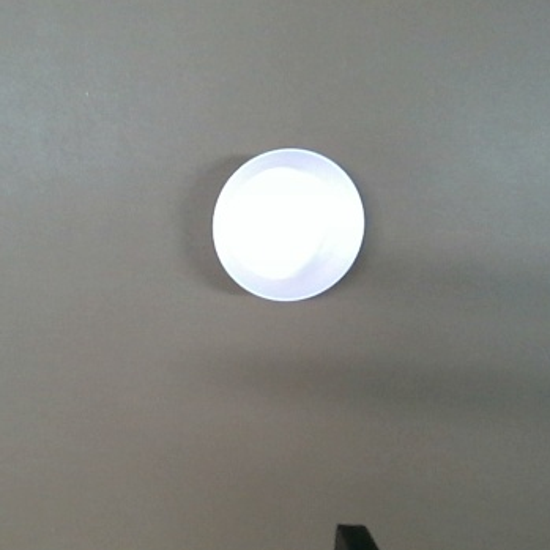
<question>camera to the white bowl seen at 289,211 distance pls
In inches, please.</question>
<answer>20.2 in</answer>
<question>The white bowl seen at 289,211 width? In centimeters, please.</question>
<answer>12.1 cm</answer>
